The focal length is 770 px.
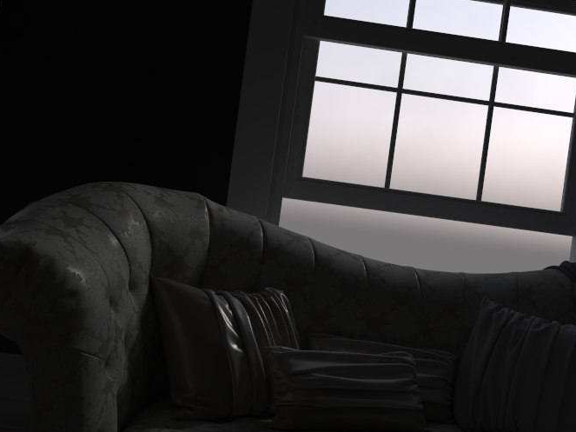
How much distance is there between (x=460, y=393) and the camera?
2.67 metres

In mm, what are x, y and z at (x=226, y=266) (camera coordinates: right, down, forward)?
(-219, 180, 2751)

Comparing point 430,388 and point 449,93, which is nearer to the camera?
point 430,388

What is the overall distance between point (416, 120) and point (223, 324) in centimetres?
156

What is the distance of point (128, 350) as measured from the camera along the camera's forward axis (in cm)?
227

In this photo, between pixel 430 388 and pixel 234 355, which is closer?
pixel 234 355

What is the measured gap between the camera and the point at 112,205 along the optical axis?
7.89 feet

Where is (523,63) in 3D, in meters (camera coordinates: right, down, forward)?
(1.06, -0.69, 3.44)

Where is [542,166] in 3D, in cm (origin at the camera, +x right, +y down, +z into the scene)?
(117, -23, 352)

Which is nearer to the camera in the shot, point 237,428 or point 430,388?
point 237,428

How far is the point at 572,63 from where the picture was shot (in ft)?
11.3

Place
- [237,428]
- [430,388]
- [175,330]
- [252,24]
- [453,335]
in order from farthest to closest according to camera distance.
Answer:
[252,24] > [453,335] > [430,388] > [175,330] > [237,428]

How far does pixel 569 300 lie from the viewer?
9.41ft

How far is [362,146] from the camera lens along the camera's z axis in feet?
11.5

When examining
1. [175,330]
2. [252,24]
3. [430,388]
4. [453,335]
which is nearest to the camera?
[175,330]

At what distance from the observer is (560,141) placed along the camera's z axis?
353 cm

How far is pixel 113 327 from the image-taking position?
6.80ft

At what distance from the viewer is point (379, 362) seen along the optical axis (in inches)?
98.1

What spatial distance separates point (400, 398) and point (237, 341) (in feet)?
1.78

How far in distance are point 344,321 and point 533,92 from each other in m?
1.51

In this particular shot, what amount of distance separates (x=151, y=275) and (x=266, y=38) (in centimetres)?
136

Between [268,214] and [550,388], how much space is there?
147 cm

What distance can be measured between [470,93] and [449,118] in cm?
15
